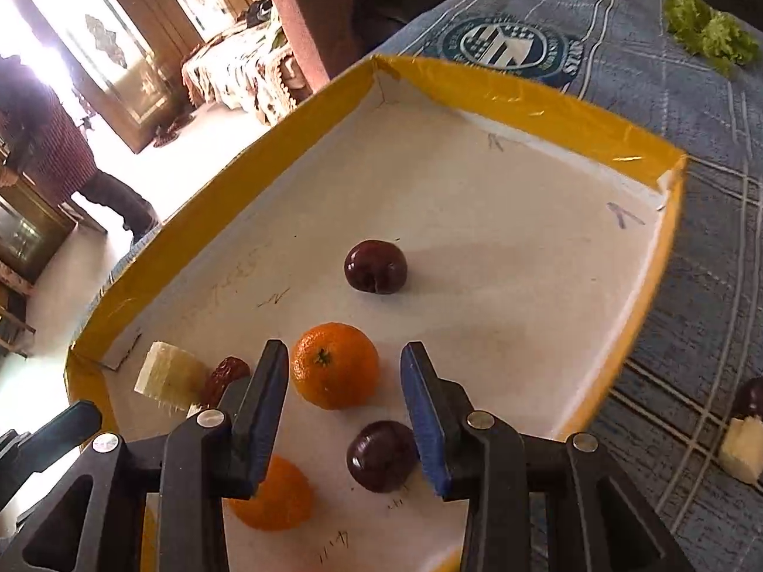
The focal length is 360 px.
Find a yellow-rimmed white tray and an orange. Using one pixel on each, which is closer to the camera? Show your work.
Yellow-rimmed white tray: pixel (523, 93), depth ≈ 17.4 cm
Orange: pixel (336, 366), depth ≈ 13.5 cm
Depths: 13.5 < 17.4
Answer: orange
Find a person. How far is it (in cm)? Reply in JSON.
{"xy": [49, 134], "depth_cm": 109.3}
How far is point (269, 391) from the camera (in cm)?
9.1
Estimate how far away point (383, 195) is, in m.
0.211
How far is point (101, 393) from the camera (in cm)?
18.4
